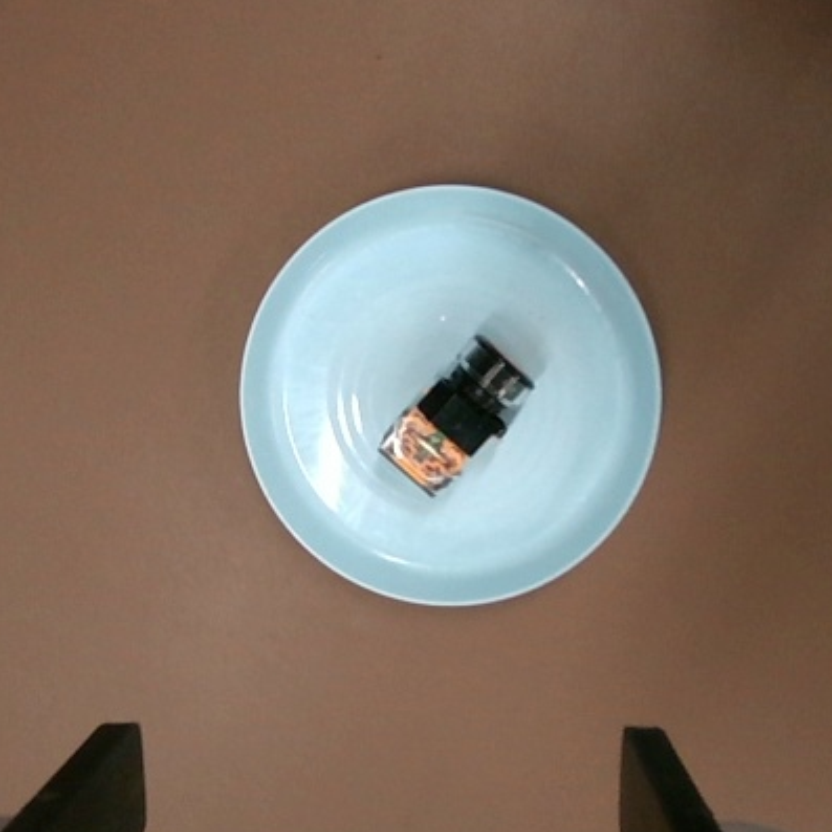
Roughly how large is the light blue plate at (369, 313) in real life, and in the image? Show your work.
Physical span ≈ 18.5 cm
Edge pixels: (450, 187), (450, 604)
Span in pixels = 604 − 187 = 417 px
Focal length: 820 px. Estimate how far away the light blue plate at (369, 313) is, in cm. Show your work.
Depth = focal length × physical span / span in pixels = 820 × 18.5 / 417 = 36.4 cm
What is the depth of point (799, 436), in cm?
37.3
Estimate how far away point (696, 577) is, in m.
0.39
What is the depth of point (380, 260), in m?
0.36
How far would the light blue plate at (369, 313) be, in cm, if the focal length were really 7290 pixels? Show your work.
Depth = focal length × physical span / span in pixels = 7290 × 18.5 / 417 = 323.4 cm
